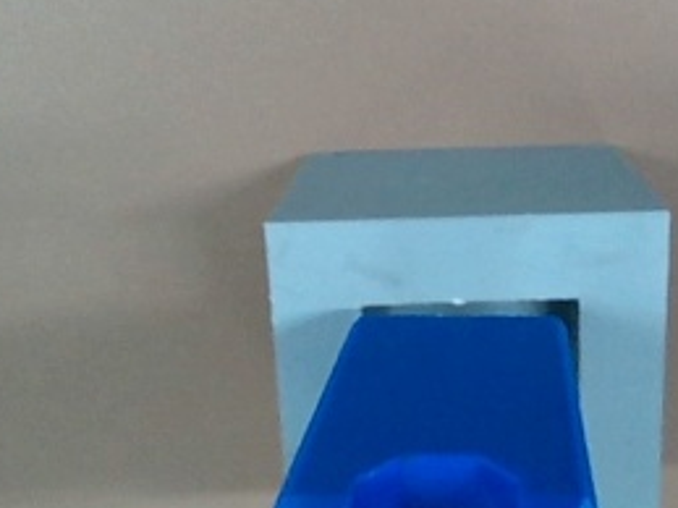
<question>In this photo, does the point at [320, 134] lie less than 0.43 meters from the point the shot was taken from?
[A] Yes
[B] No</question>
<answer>A</answer>
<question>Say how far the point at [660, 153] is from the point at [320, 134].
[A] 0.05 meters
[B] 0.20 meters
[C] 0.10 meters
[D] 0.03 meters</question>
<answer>C</answer>
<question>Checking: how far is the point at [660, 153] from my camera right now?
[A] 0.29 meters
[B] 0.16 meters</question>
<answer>A</answer>
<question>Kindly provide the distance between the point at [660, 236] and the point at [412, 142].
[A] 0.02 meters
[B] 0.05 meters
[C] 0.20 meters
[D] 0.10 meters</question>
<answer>D</answer>
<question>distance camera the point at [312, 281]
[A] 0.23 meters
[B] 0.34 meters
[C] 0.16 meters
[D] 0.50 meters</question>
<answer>A</answer>
